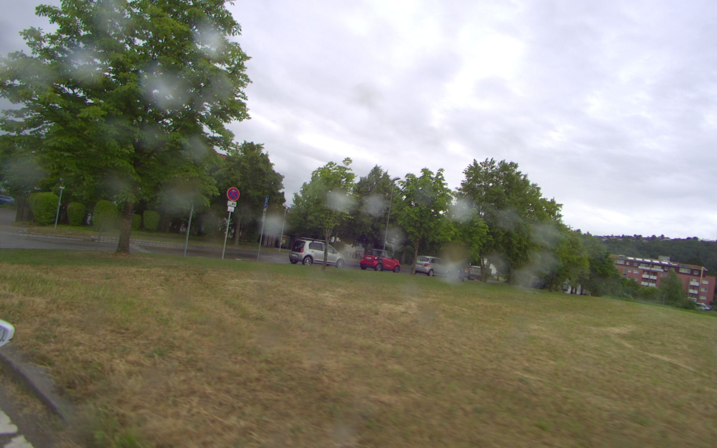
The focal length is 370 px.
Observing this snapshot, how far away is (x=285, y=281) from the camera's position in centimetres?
1095

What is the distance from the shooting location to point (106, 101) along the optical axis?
32.3ft

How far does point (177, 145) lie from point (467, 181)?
25.6m

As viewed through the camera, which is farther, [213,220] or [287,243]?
[287,243]

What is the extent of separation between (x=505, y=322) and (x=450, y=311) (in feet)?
4.75

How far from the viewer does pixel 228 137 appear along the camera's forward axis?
11846 mm

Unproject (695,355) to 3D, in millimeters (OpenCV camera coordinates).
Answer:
(8137, 2841, 8928)

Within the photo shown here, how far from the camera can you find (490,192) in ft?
102

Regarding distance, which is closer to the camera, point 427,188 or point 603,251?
point 427,188

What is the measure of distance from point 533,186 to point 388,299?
2856cm

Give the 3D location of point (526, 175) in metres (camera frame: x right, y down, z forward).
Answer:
(14.43, -4.88, 31.90)

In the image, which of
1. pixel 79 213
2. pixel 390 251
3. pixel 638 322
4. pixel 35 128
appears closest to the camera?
pixel 35 128

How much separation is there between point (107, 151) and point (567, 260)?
37986 mm

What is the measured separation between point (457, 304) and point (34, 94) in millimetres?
12721

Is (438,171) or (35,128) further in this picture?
(438,171)

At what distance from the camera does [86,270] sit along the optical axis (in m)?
8.89

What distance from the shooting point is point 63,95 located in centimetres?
1032

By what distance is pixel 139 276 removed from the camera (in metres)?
8.54

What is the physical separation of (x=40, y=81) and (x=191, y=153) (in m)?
4.65

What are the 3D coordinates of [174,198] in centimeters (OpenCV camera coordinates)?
(-651, -122, 1296)

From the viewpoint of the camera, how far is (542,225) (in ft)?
105

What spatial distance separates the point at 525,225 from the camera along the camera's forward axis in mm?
31960

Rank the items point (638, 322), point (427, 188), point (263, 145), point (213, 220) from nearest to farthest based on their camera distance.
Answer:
point (638, 322) < point (427, 188) < point (213, 220) < point (263, 145)
